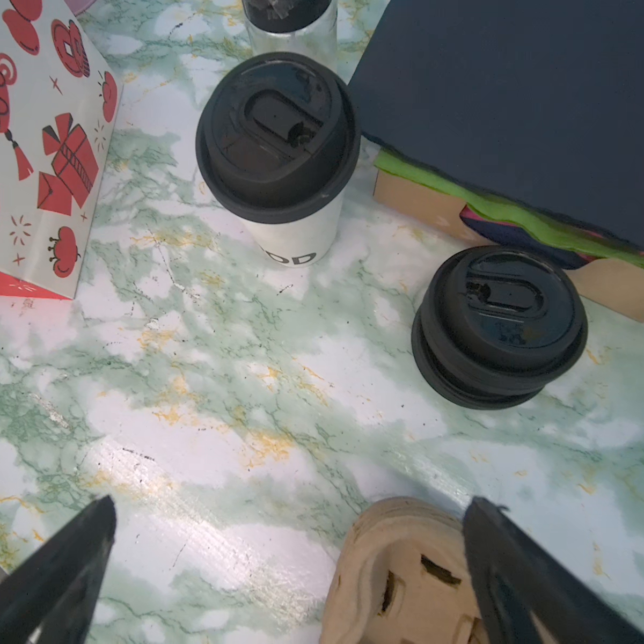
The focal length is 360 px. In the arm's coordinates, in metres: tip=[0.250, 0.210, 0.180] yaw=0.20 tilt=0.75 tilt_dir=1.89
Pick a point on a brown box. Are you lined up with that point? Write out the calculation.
Brown box: pixel (613, 283)
Going straight down, the gripper lands at: (310, 454)
Offset right in the picture: about 0.192 m
Offset up in the picture: about 0.098 m
Picture right, in the arm's axes = (cos(yaw), sin(yaw)) = (cos(0.20), sin(0.20)) = (0.980, 0.199)
Picture up, in the arm's axes = (-sin(yaw), cos(yaw)) = (-0.199, 0.980)
Move = offset right * picture right + offset up * picture up = 0.192 * (0.980, 0.199) + 0.098 * (-0.199, 0.980) = (0.169, 0.134) m
Goal = tip + move = (0.250, 0.210) + (0.169, 0.134) = (0.419, 0.344) m
Length of the move = sqrt(0.169^2 + 0.134^2) = 0.216 m
Lined up (within 0.02 m)? 0.216 >= 0.02, so no
